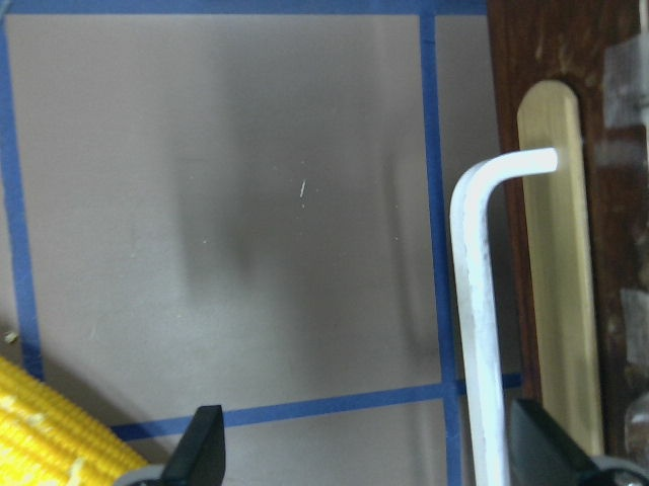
In this image, is the spot at 35,173 over 43 cm away from the camera?
[A] Yes
[B] No
Answer:
[B] No
From the camera, how far is the spot at 340,161?
[A] 28.4 cm
[B] 49.0 cm
Answer:
[A] 28.4 cm
Find the distance between the spot at 73,156 and the camera.
[A] 97.9 cm
[B] 50.4 cm
[C] 13.3 cm
[D] 25.9 cm
Answer:
[D] 25.9 cm
What is the direct line distance between the spot at 208,453 and the spot at 340,161?
[A] 36.0 cm
[B] 10.5 cm
[C] 19.4 cm
[D] 5.7 cm
Answer:
[C] 19.4 cm
Work out how far the spot at 264,423 is from the camera's viewpoint.
[A] 17.9 cm
[B] 28.5 cm
Answer:
[B] 28.5 cm
From where the camera is, is the spot at 518,47 the more distant one compared to the spot at 208,453?
[A] Yes
[B] No
Answer:
[A] Yes
Is the spot at 614,126 more distant from the camera than 20 cm?
[A] Yes
[B] No
Answer:
[B] No
